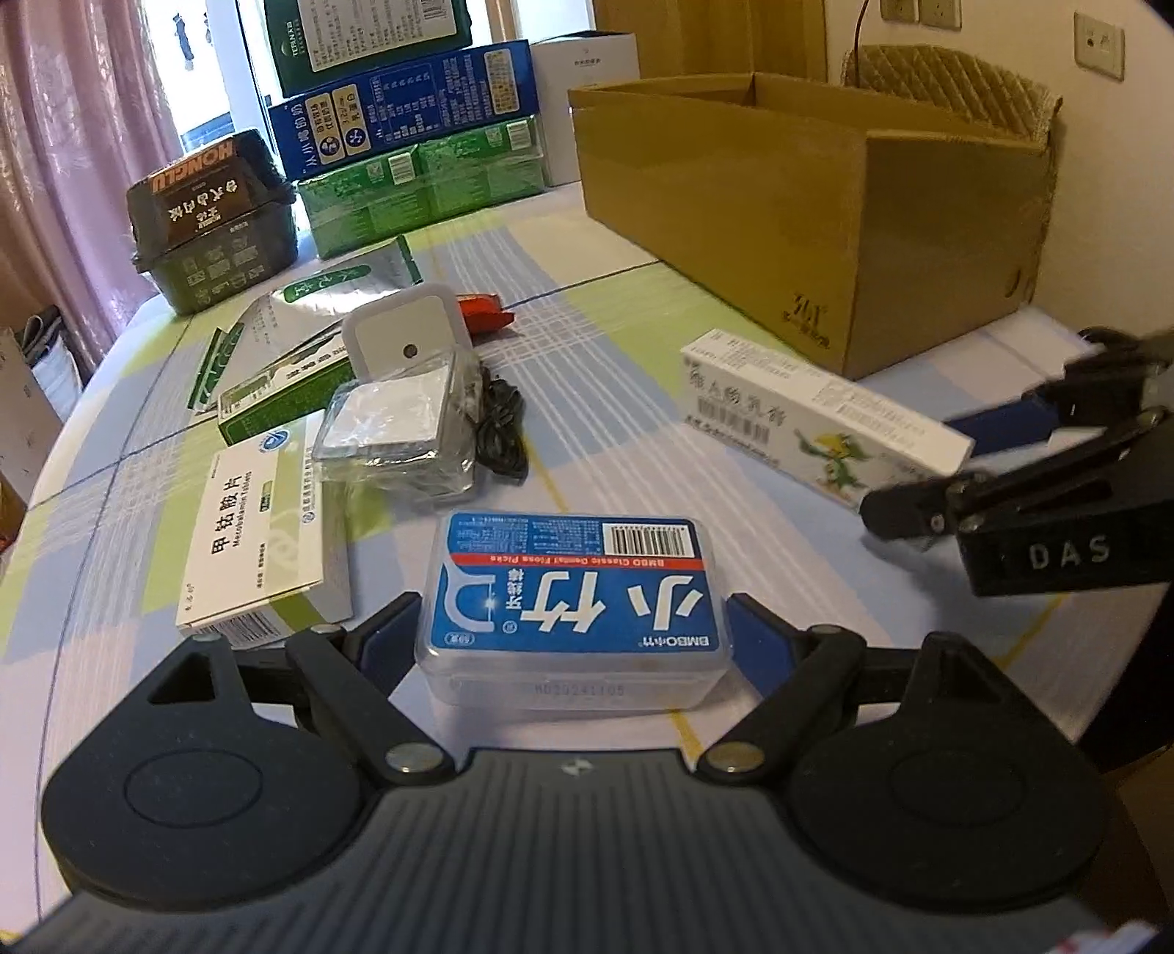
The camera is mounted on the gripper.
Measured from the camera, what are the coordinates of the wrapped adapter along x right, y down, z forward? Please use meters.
-0.078, -0.018, 0.225
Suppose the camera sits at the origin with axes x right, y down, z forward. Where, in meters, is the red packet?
-0.057, -0.093, 0.334
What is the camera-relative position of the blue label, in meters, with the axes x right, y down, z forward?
-0.001, 0.033, 0.139
